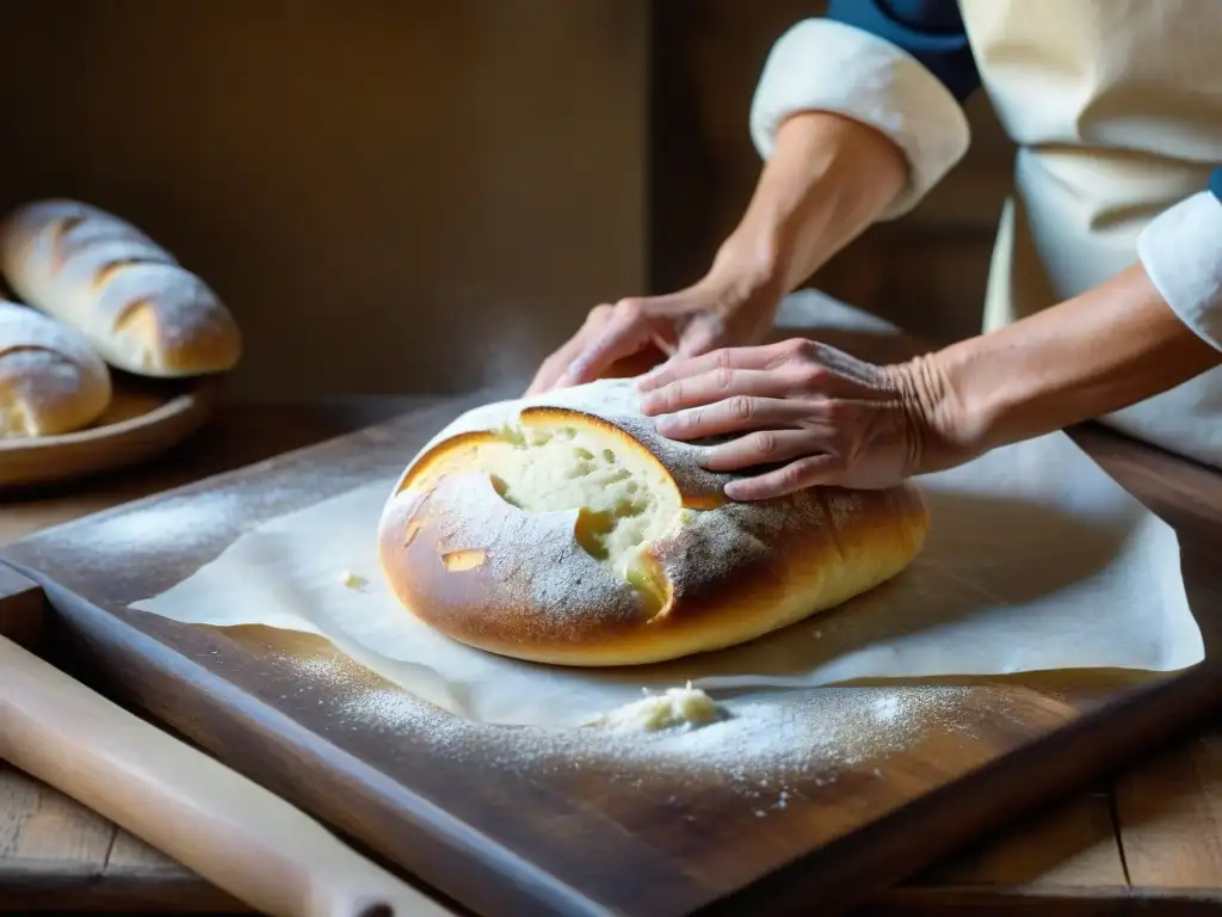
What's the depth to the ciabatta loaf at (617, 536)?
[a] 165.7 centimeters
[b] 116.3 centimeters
b
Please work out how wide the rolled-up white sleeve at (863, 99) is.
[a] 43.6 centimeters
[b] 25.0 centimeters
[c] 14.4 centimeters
c
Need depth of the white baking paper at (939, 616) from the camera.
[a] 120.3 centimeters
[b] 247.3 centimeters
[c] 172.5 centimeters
a
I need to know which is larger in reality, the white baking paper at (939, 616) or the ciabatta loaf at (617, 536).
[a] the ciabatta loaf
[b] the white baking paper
b
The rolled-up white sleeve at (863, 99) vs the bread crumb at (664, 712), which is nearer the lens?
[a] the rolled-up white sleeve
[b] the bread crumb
b
